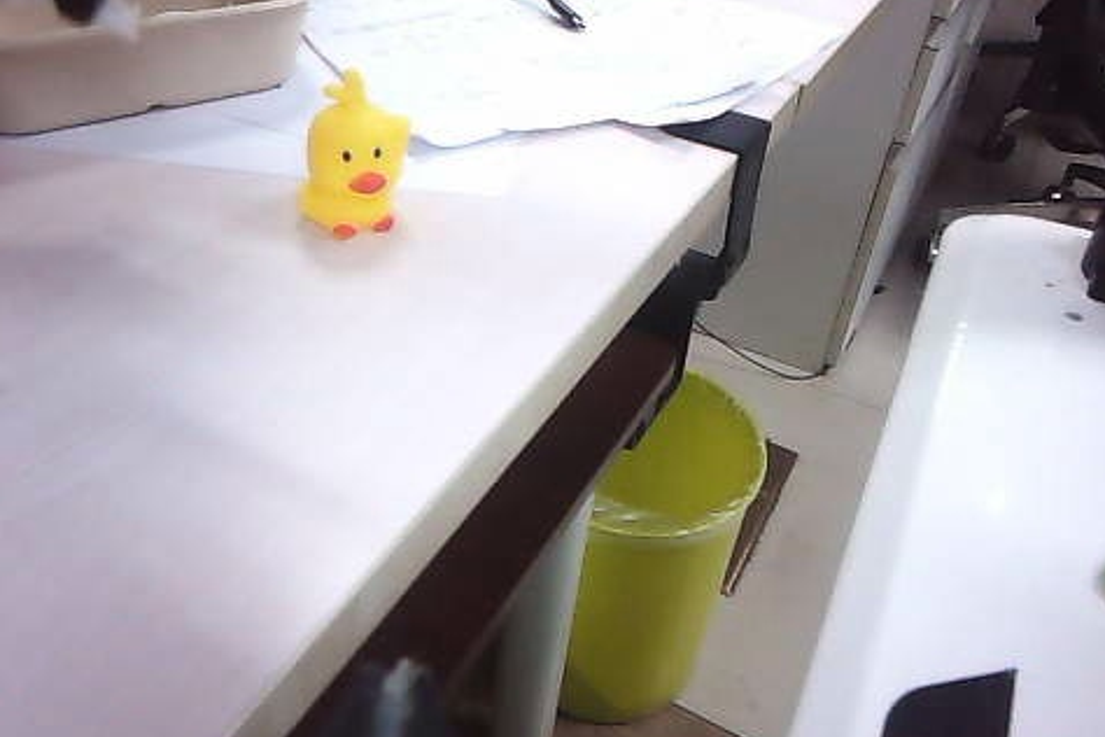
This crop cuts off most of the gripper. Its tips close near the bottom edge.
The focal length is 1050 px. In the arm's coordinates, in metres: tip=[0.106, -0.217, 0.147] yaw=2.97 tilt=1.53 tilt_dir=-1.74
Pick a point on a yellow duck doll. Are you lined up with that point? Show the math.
Yellow duck doll: pixel (355, 138)
Spot straight below the gripper: below the picture
Gap right in the picture ≈ -0.046 m
Gap up in the picture ≈ 0.297 m
Picture right, in the arm's axes = (cos(yaw), sin(yaw)) = (cos(2.97), sin(2.97)) = (-0.985, 0.171)
Picture up, in the arm's axes = (-sin(yaw), cos(yaw)) = (-0.171, -0.985)
Move = gap right × picture right + gap up × picture up = -0.046 × (-0.985, 0.171) + 0.297 × (-0.171, -0.985) = (-0.005, -0.300) m
New position = tip + move = (0.106, -0.217) + (-0.005, -0.300) = (0.101, -0.517) m
Distance to move = √((-0.005)² + (-0.300)²) = 0.300 m
Lined up (within 0.02 m)? 0.300 ≥ 0.02, so no
